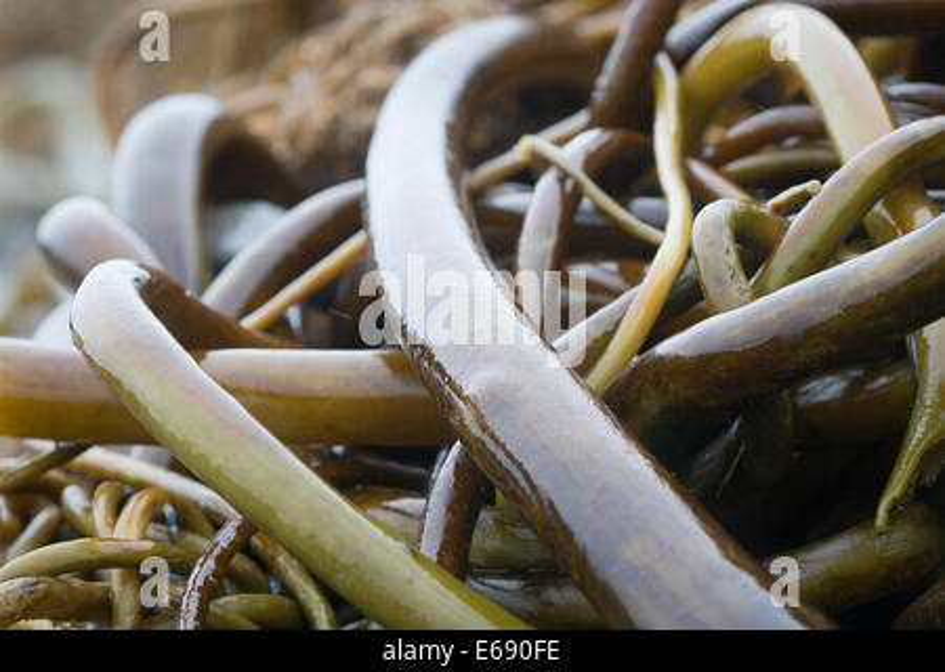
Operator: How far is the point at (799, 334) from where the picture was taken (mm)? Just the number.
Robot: 484
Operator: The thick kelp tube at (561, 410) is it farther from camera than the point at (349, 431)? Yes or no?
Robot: no
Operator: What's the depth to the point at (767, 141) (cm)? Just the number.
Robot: 69
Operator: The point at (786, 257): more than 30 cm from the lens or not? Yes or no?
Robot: yes
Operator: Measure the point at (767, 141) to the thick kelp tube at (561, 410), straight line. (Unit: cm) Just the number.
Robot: 27
